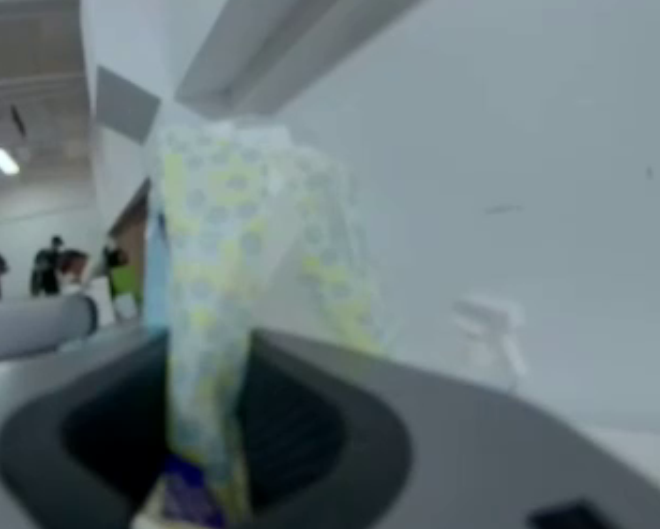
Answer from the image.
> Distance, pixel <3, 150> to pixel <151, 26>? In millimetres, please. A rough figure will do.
Just about 4755 mm.
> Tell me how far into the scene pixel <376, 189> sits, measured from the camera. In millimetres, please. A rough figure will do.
The depth is 550 mm.
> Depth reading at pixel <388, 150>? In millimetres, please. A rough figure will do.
Close to 501 mm.
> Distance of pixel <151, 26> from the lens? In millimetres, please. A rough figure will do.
I'd say 622 mm.
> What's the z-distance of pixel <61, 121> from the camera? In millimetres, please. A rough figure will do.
About 2862 mm from the camera.
